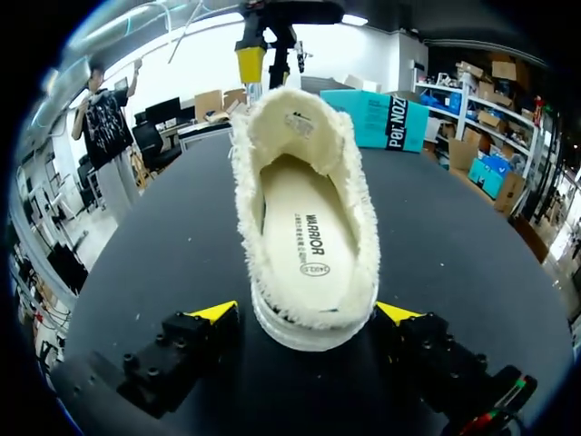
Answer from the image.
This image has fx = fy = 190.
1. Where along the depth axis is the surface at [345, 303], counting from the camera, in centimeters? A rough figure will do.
8 cm
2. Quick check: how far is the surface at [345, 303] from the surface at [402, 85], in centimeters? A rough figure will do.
388 cm
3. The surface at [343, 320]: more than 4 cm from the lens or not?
yes
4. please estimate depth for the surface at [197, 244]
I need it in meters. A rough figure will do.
0.17 m
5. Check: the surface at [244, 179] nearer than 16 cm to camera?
yes
